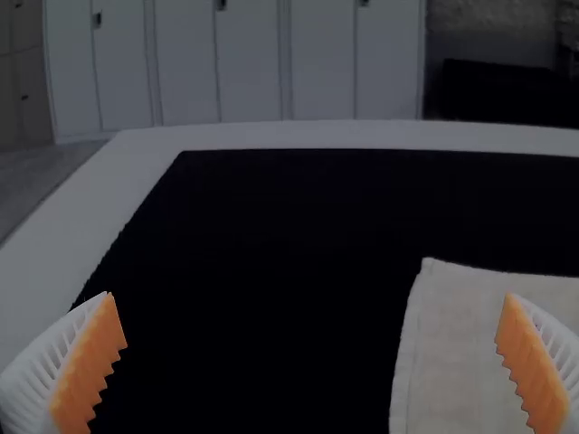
pixel <345, 80> camera range:
3.41 m
pixel <408, 353> camera range:
0.40 m
pixel <36, 161> camera range:
3.28 m
pixel <177, 23> camera range:
3.20 m
pixel <226, 153> camera range:
0.86 m
pixel <323, 117> camera range:
3.55 m
distance from camera to pixel <264, 159>:
0.83 m
pixel <323, 117>–pixel <345, 80> distance:
0.32 m
